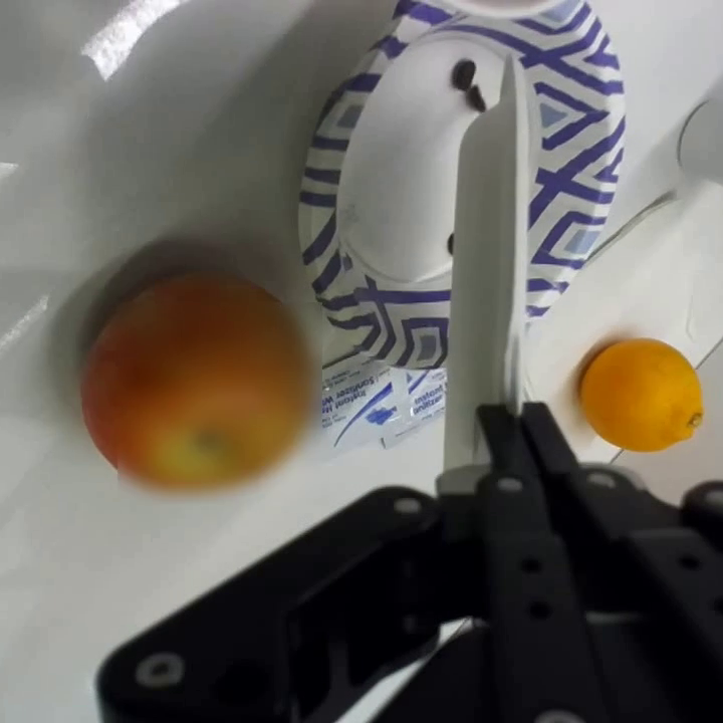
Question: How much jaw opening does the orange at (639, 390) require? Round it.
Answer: Approximately 7 centimetres.

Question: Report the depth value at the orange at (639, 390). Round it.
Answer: Approximately 41 centimetres.

